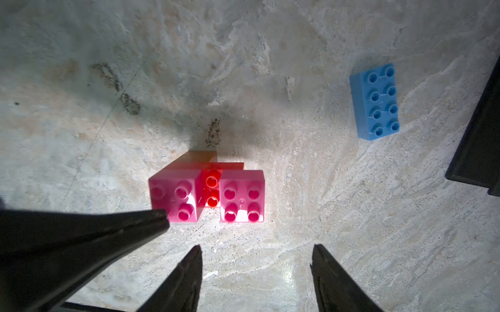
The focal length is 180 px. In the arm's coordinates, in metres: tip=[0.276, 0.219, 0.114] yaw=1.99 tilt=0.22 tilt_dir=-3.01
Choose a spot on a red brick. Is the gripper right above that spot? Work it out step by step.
Red brick: pixel (212, 189)
Spot straight below the gripper: (253, 221)
Error right in the picture ~ -0.031 m
Error up in the picture ~ 0.015 m
Picture right, in the arm's axes = (cos(yaw), sin(yaw)) = (cos(1.99), sin(1.99)) = (-0.407, 0.913)
Picture up, in the arm's axes = (-sin(yaw), cos(yaw)) = (-0.913, -0.407)
Move = error right * picture right + error up * picture up = -0.031 * (-0.407, 0.913) + 0.015 * (-0.913, -0.407) = (-0.001, -0.034) m
Target = tip + move = (0.276, 0.219) + (-0.001, -0.034) = (0.275, 0.185) m
Distance to move = sqrt((-0.001)**2 + (-0.034)**2) = 0.034 m
Lined up (within 0.02 m)? 0.034 >= 0.02, so no
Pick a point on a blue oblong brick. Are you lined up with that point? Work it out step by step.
Blue oblong brick: pixel (375, 101)
Spot straight below the gripper: (253, 221)
Error right in the picture ~ 0.116 m
Error up in the picture ~ 0.079 m
Picture right, in the arm's axes = (cos(yaw), sin(yaw)) = (cos(1.99), sin(1.99)) = (-0.407, 0.913)
Picture up, in the arm's axes = (-sin(yaw), cos(yaw)) = (-0.913, -0.407)
Move = error right * picture right + error up * picture up = 0.116 * (-0.407, 0.913) + 0.079 * (-0.913, -0.407) = (-0.119, 0.074) m
Target = tip + move = (0.276, 0.219) + (-0.119, 0.074) = (0.157, 0.293) m
Distance to move = sqrt((-0.119)**2 + 0.074**2) = 0.140 m
Lined up (within 0.02 m)? 0.140 >= 0.02, so no
